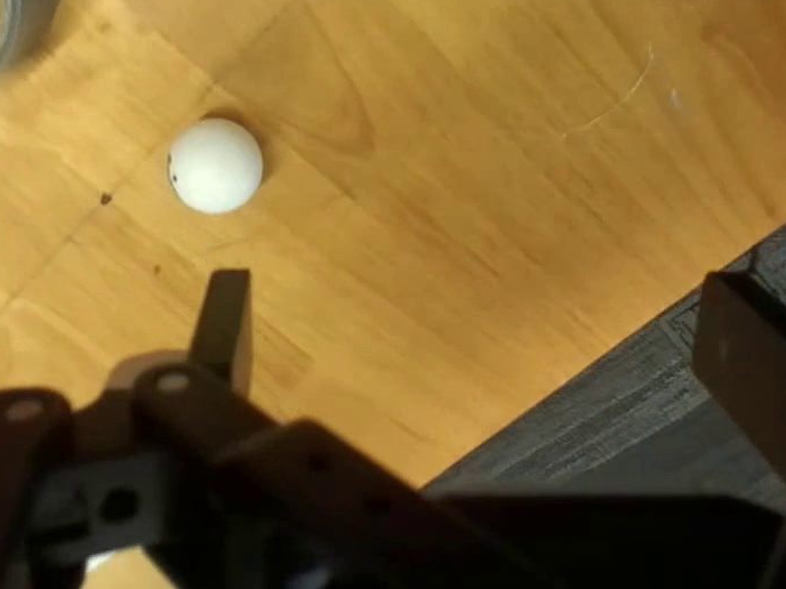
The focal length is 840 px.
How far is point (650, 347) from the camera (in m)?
1.508
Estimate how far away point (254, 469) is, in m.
0.090
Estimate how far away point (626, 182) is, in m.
0.372
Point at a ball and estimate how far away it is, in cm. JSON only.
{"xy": [217, 163], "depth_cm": 33.9}
